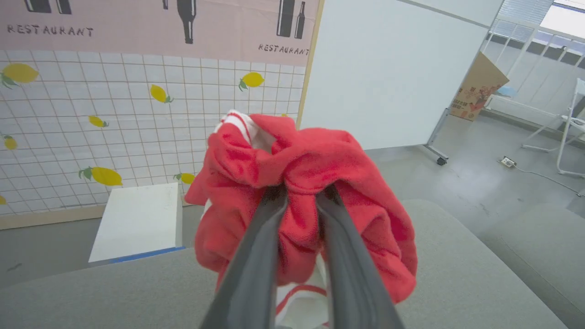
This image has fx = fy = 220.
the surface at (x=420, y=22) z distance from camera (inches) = 41
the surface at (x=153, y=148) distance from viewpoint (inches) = 29
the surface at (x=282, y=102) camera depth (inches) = 32
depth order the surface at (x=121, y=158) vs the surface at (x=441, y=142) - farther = surface at (x=441, y=142)
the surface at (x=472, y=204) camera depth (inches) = 53
